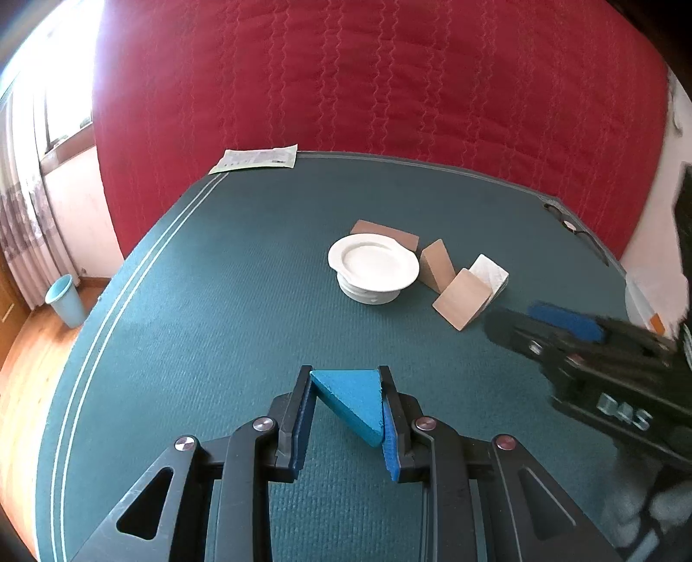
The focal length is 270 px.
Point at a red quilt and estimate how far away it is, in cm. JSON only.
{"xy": [368, 87], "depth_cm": 37.3}
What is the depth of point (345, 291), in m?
0.190
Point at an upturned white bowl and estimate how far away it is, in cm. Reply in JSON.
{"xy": [373, 266], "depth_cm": 19.0}
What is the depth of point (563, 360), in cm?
8.0
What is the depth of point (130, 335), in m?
0.151
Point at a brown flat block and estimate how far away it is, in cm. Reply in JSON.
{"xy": [403, 237], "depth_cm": 22.8}
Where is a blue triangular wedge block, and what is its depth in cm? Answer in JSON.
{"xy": [353, 399], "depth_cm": 9.4}
